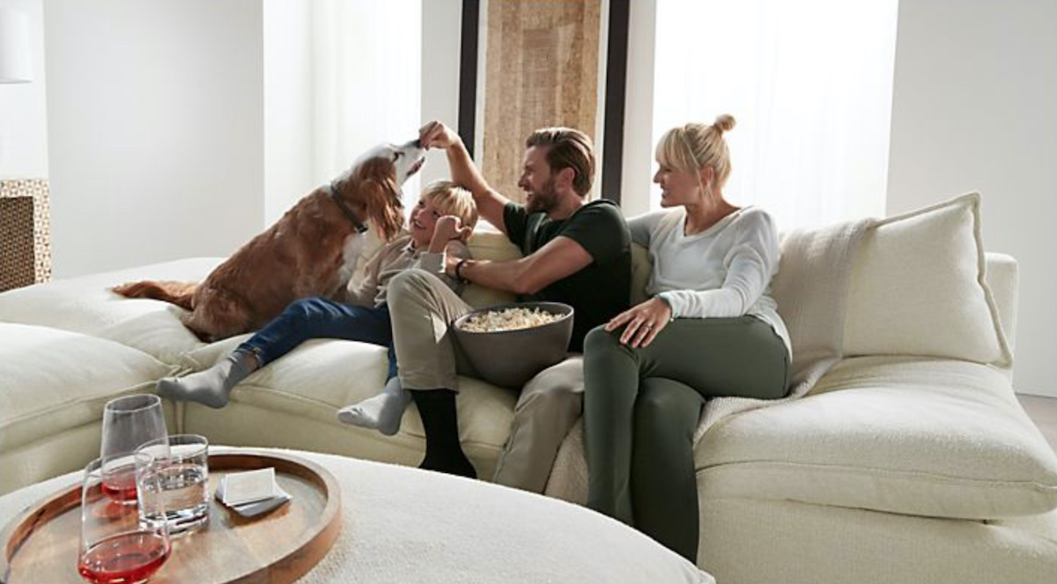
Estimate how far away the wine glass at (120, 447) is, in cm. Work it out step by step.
Opposite edges: (135, 394), (129, 505)
Physical span ~ 14.3 cm
Span in pixels = sqrt((135 - 129)**2 + (505 - 394)**2) = 111 px
Focal length ~ 940 px
Depth = focal length * physical span / span in pixels = 940 * 14.3 / 111 = 121.1 cm
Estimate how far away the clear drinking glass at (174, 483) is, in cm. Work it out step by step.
Opposite edges: (172, 435), (172, 533)
Physical span ~ 13.2 cm
Span in pixels = 533 - 435 = 98 px
Depth = focal length * physical span / span in pixels = 940 * 13.2 / 98 = 126.6 cm
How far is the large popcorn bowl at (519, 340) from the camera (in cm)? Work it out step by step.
Opposite edges: (451, 336), (571, 336)
Physical span ~ 28.0 cm
Span in pixels = 571 - 451 = 120 px
Depth = focal length * physical span / span in pixels = 940 * 28.0 / 120 = 219.3 cm
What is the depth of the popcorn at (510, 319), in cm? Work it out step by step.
Opposite edges: (458, 326), (564, 313)
Physical span ~ 25.8 cm
Span in pixels = sqrt((564 - 458)**2 + (326 - 313)**2) = 107 px
Depth = focal length * physical span / span in pixels = 940 * 25.8 / 107 = 226.7 cm
